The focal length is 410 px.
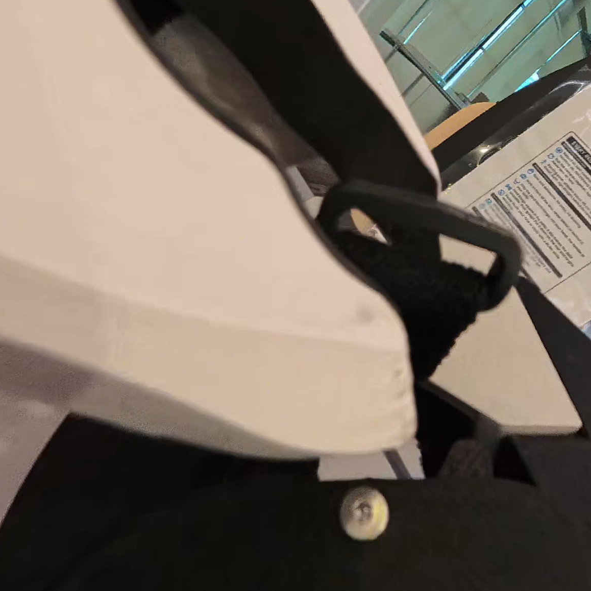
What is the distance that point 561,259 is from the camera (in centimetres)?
39.1

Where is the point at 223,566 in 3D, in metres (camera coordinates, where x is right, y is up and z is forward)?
(-0.007, -0.029, 0.054)

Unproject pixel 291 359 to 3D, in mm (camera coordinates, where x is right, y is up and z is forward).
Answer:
(0, -6, 42)

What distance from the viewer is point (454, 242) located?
97 mm

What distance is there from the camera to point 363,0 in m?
2.75

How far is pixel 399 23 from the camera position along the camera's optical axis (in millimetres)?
3602

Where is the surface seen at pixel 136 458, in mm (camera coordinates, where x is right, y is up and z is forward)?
(-22, -22, 70)

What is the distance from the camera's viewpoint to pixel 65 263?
29mm

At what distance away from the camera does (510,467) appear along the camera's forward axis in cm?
6.4

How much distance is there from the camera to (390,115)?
64 millimetres

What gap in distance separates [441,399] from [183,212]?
5.6cm

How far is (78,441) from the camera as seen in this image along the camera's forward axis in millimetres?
74

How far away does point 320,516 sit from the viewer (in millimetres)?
55
